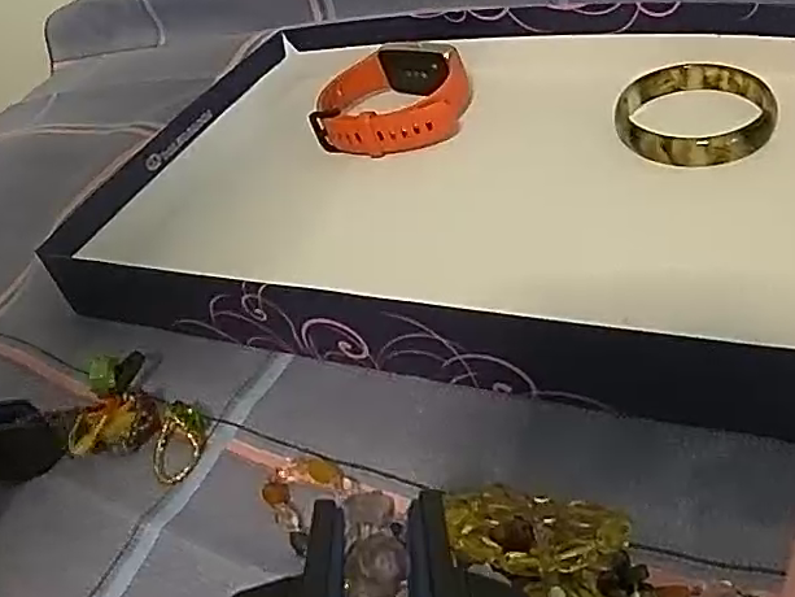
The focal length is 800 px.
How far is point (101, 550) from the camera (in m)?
0.213
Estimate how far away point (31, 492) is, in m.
0.240
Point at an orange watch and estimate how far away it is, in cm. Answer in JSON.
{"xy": [418, 72], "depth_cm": 34.1}
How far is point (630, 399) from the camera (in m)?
0.185
